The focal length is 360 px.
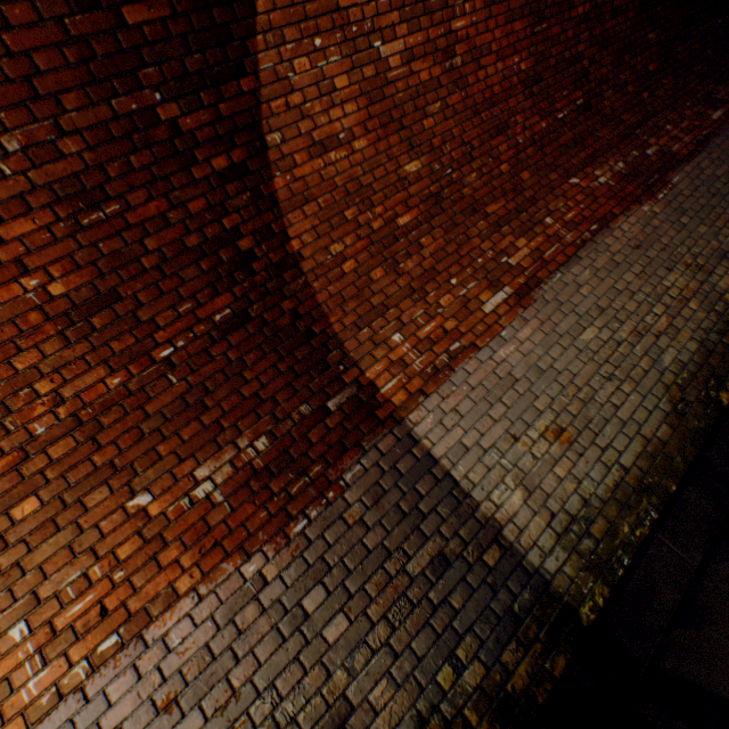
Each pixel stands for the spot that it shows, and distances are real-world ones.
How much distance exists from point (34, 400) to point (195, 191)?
5.57ft

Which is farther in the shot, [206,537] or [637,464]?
[637,464]

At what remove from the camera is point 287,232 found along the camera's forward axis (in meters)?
2.92

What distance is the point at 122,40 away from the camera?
2.14 metres

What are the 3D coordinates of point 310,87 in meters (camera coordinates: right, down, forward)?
(-0.43, -2.20, 2.88)

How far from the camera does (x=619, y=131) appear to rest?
14.9 feet

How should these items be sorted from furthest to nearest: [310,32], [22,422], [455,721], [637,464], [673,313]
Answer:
[673,313] > [310,32] > [637,464] > [22,422] > [455,721]

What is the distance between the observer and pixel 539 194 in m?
3.87

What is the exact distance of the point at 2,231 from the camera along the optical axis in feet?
6.91

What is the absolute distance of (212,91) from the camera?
2.51 m

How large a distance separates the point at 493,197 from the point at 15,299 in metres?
3.97

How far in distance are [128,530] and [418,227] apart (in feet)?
10.5

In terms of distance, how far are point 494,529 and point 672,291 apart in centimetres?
286

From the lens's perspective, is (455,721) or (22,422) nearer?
(455,721)

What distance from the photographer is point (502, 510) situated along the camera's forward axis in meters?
2.34

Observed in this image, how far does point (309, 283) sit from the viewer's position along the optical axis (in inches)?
116

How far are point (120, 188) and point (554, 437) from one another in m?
3.38

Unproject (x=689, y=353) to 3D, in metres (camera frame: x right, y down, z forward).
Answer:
(2.69, -0.09, 3.02)

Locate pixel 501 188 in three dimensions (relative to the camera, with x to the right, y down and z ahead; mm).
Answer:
(1426, -1828, 3787)

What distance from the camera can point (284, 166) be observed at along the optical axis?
2.89 meters

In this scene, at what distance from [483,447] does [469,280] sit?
4.96ft

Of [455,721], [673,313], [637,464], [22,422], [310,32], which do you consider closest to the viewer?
[455,721]

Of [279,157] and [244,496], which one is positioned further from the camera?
[279,157]
